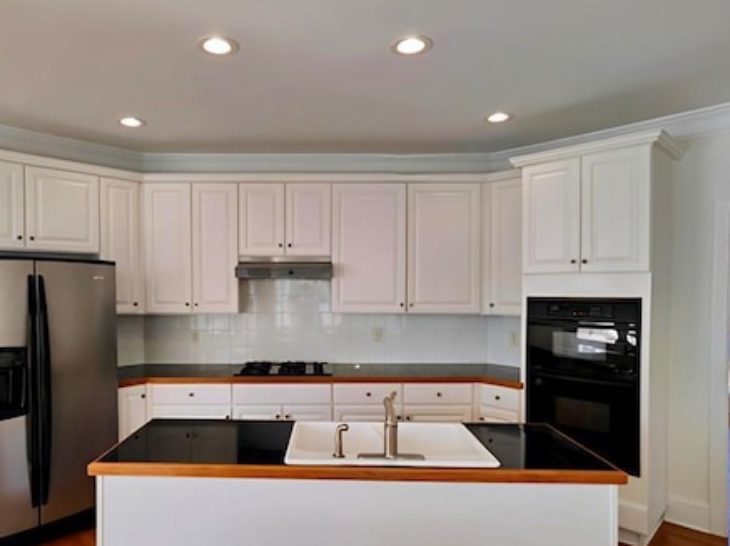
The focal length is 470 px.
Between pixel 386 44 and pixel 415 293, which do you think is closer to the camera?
pixel 386 44

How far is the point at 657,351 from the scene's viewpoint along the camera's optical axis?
10.1 feet

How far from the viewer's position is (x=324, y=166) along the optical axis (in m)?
3.91

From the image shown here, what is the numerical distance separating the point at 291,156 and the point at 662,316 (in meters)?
2.84

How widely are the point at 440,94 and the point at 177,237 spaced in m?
2.18

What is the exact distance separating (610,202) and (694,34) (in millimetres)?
964

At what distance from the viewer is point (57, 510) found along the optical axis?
8.58 feet

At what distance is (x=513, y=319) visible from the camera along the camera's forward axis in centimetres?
401

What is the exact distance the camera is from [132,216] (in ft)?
11.4

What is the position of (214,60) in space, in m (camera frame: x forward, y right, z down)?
(2.26, -0.73, -1.01)

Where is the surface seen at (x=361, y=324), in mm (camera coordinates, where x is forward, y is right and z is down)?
(4013, -48, 451)

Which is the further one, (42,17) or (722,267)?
(722,267)

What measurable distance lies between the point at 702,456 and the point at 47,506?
4086 millimetres

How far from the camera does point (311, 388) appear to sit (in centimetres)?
336

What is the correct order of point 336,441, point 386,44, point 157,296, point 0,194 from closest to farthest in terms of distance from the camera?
1. point 336,441
2. point 386,44
3. point 0,194
4. point 157,296

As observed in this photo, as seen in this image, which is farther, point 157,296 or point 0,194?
point 157,296

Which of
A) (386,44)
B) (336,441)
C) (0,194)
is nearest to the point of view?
(336,441)

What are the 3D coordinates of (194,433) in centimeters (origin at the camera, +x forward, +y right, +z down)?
(186, -71, 67)

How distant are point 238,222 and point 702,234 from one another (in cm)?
316

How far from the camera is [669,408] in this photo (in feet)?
10.8

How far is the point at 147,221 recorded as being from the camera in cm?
355

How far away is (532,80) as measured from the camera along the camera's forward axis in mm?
2677

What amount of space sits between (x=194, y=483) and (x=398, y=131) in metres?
2.64
